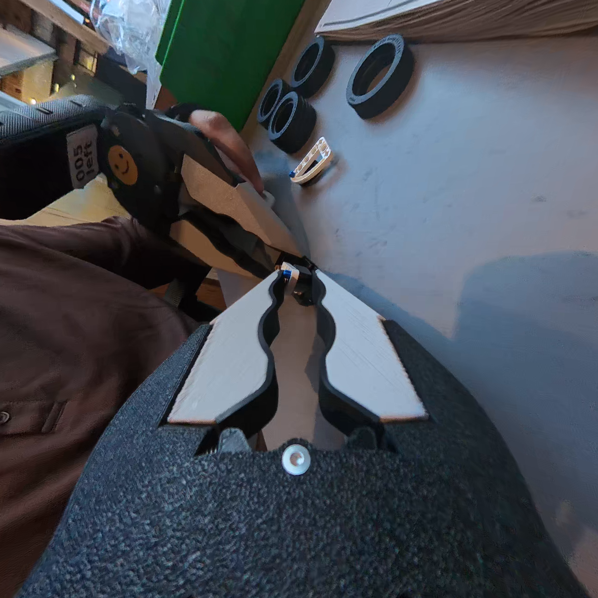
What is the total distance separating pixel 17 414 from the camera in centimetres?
20.4

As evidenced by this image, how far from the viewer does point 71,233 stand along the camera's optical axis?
1.122 ft

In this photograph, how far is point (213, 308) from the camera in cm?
57.2

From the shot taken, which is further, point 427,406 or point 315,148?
point 315,148

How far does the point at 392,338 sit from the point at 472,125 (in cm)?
11.7

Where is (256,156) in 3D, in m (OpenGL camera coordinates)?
(-0.051, 0.170, -0.298)

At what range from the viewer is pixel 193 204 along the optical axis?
199mm

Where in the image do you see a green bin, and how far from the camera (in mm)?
(226, 48), 277 mm

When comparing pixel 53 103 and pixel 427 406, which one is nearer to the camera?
pixel 427 406

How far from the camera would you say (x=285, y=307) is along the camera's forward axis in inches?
7.99

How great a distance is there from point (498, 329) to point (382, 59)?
187 millimetres

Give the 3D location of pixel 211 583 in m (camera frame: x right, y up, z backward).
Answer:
(-0.013, -0.042, -0.037)

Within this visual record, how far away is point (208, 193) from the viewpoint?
172 millimetres

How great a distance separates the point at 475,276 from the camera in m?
0.110

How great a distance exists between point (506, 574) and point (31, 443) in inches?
11.92

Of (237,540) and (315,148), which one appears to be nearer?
(237,540)

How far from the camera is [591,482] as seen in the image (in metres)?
0.077

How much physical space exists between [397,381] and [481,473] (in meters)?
0.026
